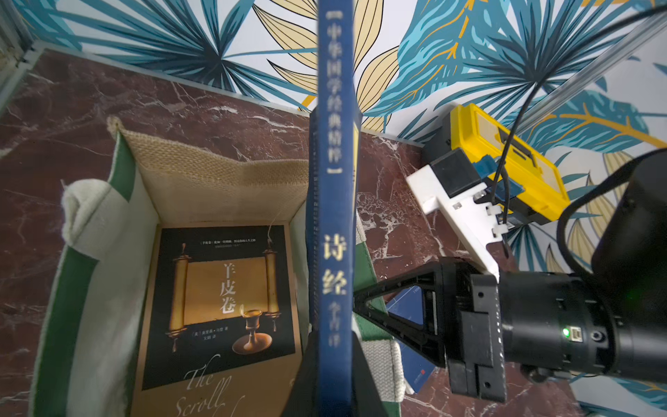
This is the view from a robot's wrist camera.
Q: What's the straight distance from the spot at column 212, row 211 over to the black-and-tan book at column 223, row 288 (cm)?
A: Roughly 7.8 centimeters.
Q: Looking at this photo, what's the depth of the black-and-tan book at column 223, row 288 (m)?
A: Roughly 0.251 meters.
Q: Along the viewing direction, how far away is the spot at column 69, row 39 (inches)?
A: Roughly 16.6 inches.
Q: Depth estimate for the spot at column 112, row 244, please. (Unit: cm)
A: Roughly 15.8 centimeters.
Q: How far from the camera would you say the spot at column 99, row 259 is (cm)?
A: Roughly 14.8 centimeters.
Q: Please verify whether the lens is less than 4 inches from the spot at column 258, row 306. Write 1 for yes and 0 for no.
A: 0
